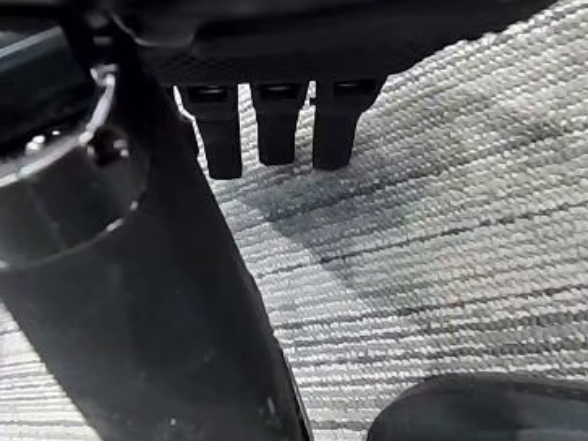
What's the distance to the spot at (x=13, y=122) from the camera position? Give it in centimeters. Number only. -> 5.7
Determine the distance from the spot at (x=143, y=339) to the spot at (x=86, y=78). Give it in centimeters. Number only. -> 3.6
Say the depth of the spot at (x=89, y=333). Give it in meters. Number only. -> 0.064
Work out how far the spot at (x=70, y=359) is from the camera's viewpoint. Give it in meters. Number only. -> 0.067
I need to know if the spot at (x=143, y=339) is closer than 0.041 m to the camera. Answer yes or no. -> no
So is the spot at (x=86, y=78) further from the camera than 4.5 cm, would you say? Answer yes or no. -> yes
